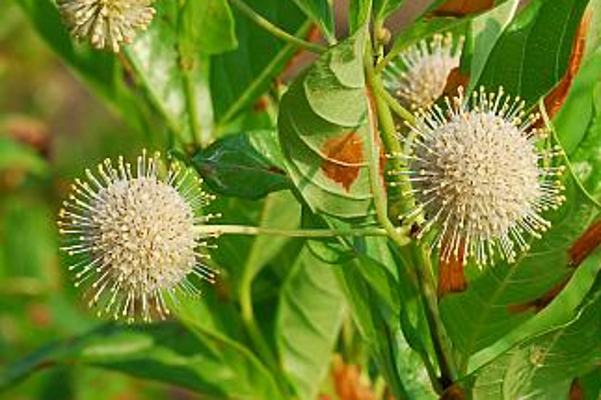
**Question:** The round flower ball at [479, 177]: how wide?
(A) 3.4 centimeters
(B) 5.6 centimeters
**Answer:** A

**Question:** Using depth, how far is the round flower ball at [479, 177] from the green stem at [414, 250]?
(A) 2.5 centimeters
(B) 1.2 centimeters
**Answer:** A

